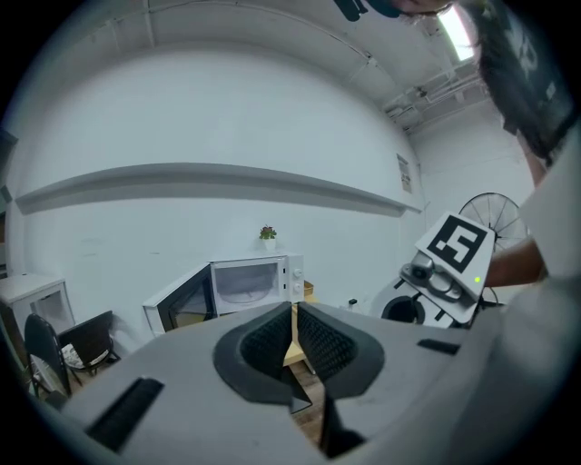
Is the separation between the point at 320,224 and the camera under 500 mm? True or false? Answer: False
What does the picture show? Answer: A fisheye view from a gripper in a white-walled room, with an open white microwave with a small potted plant on top, chairs to the left, and a person's arm by a device with a black-and-white marker on the right.
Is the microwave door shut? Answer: No, it's open.
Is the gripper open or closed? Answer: The gripper is slightly open, with a narrow gap between its fingers.
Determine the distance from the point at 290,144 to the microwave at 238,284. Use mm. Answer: 983 mm
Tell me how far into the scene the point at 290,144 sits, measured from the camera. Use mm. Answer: 861 mm
